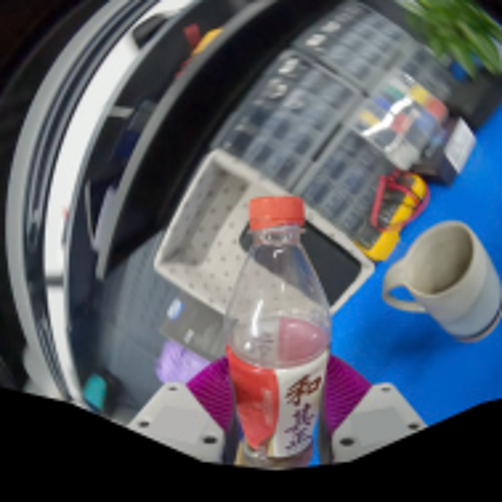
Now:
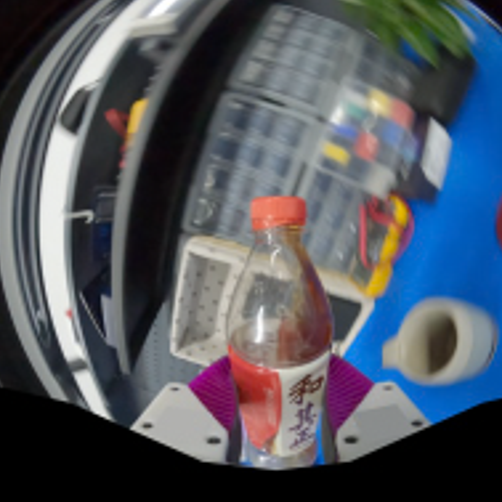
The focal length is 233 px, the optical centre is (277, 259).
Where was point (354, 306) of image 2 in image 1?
[355, 265]
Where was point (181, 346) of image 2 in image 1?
[166, 261]
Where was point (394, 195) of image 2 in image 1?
[414, 173]
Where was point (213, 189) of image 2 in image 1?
[251, 123]
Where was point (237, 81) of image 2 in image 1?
[302, 43]
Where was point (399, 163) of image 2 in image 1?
[426, 146]
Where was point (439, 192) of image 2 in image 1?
[457, 175]
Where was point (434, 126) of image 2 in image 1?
[462, 124]
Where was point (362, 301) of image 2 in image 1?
[364, 262]
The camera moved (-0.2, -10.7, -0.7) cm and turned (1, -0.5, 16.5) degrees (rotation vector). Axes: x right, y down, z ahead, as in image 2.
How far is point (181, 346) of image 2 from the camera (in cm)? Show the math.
Match in image 1: (166, 261)
Lens distortion: too large to triangulate
Depth by eye ≈ 43.1 cm
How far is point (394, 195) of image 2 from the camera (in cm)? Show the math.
Match in image 1: (414, 173)
Lens distortion: too large to triangulate
Depth by eye ≈ 35.6 cm
